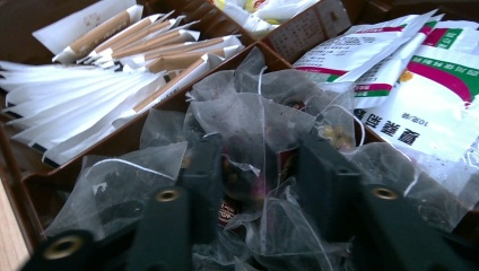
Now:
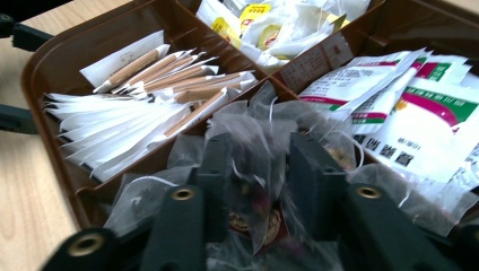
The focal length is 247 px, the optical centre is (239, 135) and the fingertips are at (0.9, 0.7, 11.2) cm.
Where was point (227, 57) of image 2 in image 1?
[211, 22]
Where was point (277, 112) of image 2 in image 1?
[267, 84]
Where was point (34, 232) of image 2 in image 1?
out of view
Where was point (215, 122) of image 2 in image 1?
[195, 95]
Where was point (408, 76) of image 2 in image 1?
[415, 43]
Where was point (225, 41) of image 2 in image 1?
[208, 2]
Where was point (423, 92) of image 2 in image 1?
[431, 61]
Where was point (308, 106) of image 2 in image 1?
[303, 77]
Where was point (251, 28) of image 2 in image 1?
out of view
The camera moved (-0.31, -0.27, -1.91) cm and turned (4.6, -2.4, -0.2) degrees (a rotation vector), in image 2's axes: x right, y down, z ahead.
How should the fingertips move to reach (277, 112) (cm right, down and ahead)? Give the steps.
Same point in image 1: (267, 84)
Lens distortion: small
Corrected for the turn = (267, 84) rotated by (-4.6, 2.4, 0.2) degrees = (277, 104)
Parallax in y = 104 - 112 = -8 px, too small to triangulate
Depth by eye: about 13.5 cm
Right of the camera = (x - centre x) * depth / focal length = (277 - 239) * 13.5 / 247 = 2.1 cm
Down from the camera = (y - centre y) * depth / focal length = (112 - 135) * 13.5 / 247 = -1.3 cm
Offset = (right, down, depth) - fingertips = (2.1, -1.3, 13.5) - (0.9, 0.7, 11.2) = (1.2, -2.0, 2.3) cm
Would closing now pinch that exact spot? no
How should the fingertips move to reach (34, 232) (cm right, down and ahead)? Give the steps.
Same point in image 1: out of view, so can't triangulate
Depth by eye: about 16.7 cm
Right of the camera = (x - centre x) * depth / focal length = (34 - 239) * 16.7 / 247 = -13.9 cm
Down from the camera = (y - centre y) * depth / focal length = (232 - 135) * 16.7 / 247 = 6.6 cm
Offset = (right, down, depth) - fingertips = (-13.9, 6.6, 16.7) - (0.9, 0.7, 11.2) = (-14.8, 5.9, 5.5) cm
Would closing now pinch that exact spot? no
